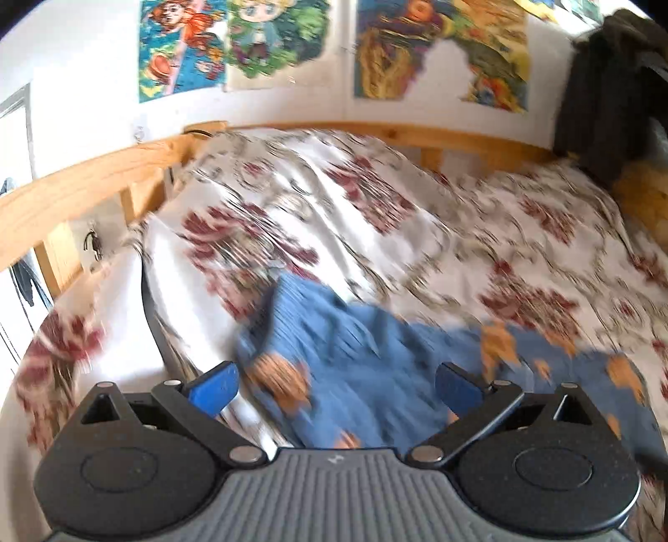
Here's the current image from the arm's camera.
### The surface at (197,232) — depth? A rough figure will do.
28 centimeters

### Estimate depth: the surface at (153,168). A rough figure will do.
41 centimeters

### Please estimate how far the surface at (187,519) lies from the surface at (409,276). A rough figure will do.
40 centimeters

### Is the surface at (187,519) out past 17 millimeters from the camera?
Yes

